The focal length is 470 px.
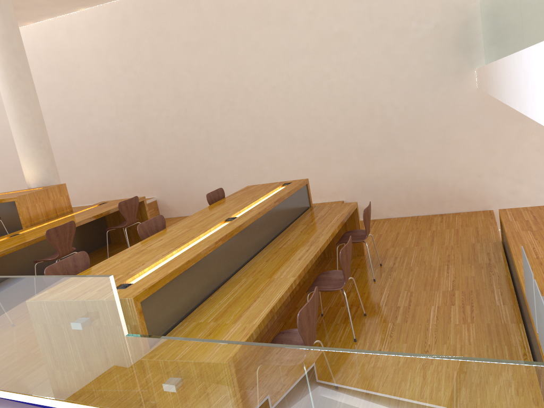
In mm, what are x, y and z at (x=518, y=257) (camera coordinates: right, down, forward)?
(1843, 403, 3518)

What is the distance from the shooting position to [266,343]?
2.02m

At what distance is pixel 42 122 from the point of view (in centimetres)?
642

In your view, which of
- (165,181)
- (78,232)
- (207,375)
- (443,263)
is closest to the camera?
(207,375)

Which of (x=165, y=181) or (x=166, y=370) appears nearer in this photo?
(x=166, y=370)

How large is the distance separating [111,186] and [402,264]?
539cm

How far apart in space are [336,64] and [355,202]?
2.19 meters

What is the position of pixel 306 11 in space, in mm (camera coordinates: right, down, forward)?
(462, -2554, 6248)

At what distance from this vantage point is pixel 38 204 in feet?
18.8

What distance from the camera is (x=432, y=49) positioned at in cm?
582

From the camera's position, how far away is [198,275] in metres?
3.07

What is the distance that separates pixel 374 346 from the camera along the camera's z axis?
330cm

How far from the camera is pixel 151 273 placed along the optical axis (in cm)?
282

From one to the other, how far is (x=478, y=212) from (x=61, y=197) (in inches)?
210

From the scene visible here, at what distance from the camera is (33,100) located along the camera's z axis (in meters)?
6.31

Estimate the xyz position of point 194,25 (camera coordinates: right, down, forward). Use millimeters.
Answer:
(-1134, -2597, 6864)

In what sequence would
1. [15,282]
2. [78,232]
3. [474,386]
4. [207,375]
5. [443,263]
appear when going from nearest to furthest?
1. [474,386]
2. [207,375]
3. [15,282]
4. [443,263]
5. [78,232]

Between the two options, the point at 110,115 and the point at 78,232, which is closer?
the point at 78,232

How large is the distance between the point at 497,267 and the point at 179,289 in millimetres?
2937

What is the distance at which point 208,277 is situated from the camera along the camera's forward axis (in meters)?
3.17

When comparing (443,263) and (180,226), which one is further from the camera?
(443,263)

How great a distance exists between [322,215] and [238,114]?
280 centimetres

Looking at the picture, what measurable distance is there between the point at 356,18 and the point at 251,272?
4.07 m
